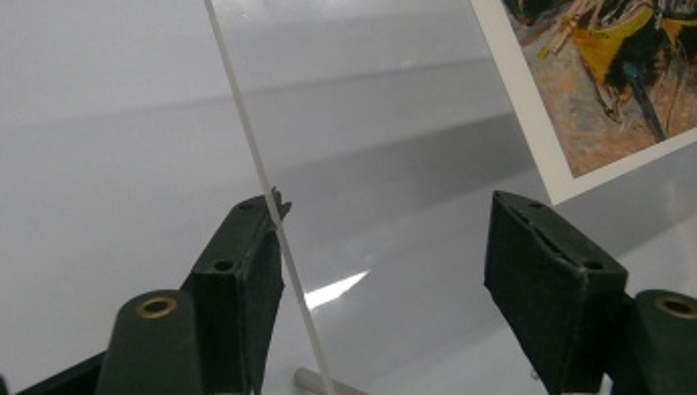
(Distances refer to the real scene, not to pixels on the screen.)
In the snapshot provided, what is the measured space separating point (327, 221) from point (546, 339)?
126 mm

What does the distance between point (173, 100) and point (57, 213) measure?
0.083 m

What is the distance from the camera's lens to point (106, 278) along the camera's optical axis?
15.5 cm

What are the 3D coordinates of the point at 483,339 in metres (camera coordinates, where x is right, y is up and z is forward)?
(0.053, -0.056, 0.174)

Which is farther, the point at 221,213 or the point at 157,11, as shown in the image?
the point at 157,11

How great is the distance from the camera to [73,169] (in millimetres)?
182

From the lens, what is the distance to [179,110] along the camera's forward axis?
220mm

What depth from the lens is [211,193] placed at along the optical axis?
190 millimetres

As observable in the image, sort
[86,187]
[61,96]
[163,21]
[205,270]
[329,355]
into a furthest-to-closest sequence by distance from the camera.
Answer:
[163,21] > [61,96] > [86,187] > [329,355] > [205,270]

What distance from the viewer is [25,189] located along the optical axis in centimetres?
17.1

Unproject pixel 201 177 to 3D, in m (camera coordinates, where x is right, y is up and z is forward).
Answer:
(-0.066, 0.009, 0.195)

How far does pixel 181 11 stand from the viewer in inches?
10.92

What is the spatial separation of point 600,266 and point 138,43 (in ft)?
0.844

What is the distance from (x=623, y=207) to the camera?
0.250 m

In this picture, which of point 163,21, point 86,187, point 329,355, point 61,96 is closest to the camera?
point 329,355

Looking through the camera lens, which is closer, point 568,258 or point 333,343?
point 568,258

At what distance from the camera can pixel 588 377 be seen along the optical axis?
73mm

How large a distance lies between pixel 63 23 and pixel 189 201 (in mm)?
150

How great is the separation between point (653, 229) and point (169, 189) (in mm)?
252

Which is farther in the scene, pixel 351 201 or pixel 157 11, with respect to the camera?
pixel 157 11

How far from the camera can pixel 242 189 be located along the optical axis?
19.5 cm

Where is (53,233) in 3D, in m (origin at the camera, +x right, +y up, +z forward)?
(-0.111, -0.014, 0.161)

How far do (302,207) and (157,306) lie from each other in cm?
13.0
